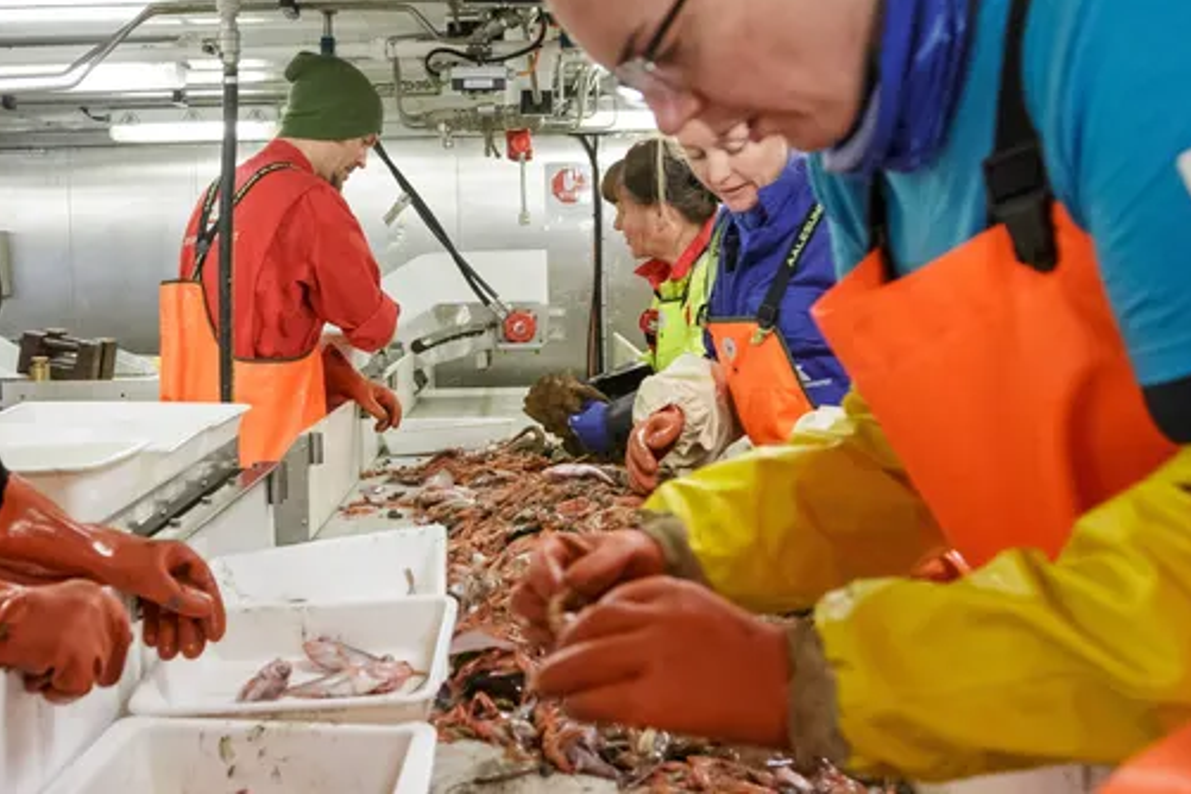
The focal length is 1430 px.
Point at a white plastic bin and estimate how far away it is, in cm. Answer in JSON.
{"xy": [284, 640], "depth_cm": 158.9}
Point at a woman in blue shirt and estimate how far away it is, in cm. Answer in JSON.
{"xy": [1002, 262], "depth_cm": 92.2}
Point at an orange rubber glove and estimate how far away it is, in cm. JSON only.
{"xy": [3, 628], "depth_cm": 117.7}
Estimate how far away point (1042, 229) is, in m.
0.886
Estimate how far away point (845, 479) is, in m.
1.136
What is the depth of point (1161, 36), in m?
0.798
